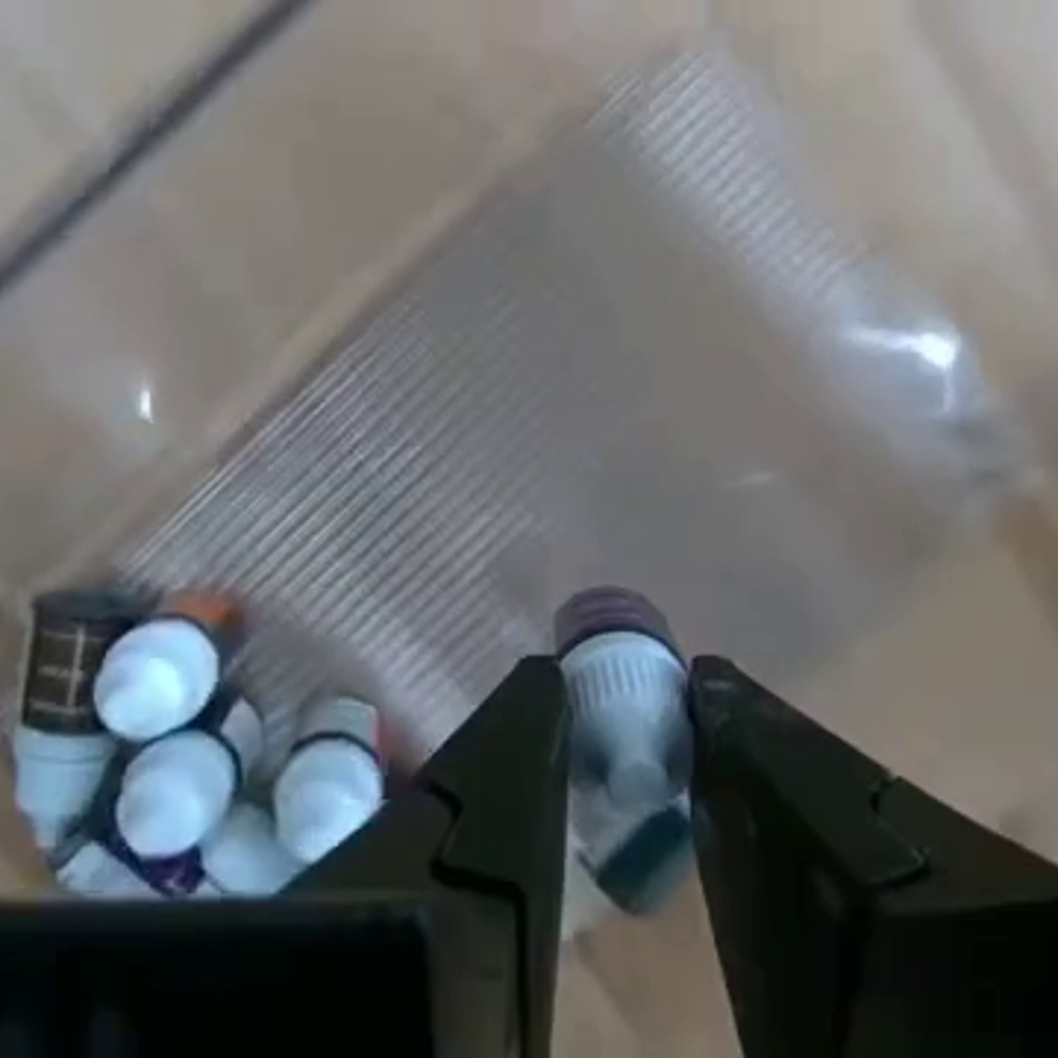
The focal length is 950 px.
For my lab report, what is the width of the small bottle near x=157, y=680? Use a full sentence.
The small bottle near x=157, y=680 is approximately 1.6 cm in width.

